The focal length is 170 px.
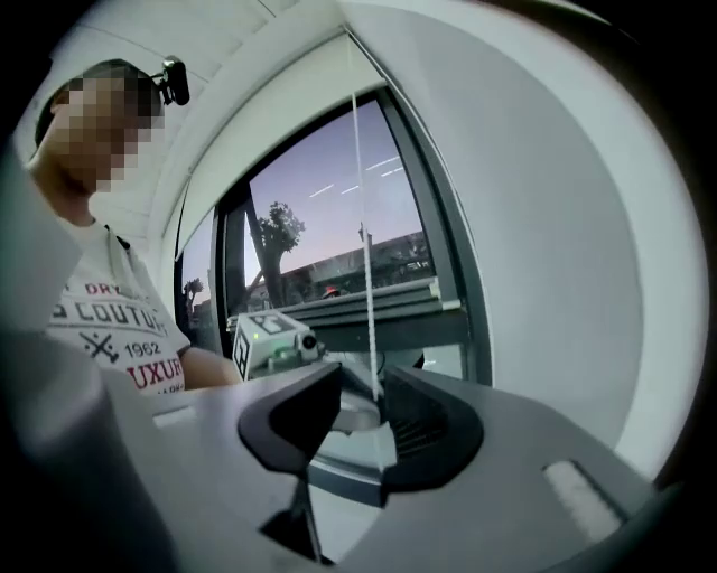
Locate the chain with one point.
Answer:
(364, 202)

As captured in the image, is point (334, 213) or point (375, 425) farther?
point (334, 213)

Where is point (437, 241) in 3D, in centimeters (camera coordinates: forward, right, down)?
(29.0, 13.8, -7.8)

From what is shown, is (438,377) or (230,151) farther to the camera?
(230,151)

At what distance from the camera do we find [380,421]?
108 mm

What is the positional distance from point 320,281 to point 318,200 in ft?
0.804

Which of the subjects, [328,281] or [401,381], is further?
[328,281]

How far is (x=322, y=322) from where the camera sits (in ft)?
1.287

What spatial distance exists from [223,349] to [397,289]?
753mm

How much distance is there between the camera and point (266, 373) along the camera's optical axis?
0.144 meters

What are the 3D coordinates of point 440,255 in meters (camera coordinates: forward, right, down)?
(0.288, 0.142, -0.051)

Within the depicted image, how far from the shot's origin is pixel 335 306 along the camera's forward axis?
0.386 metres

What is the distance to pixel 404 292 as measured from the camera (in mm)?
325

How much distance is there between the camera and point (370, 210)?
0.394 m

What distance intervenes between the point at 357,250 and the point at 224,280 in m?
0.614

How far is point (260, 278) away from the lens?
0.568m

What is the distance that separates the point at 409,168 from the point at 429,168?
46 mm

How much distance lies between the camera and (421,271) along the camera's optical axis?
32.5cm
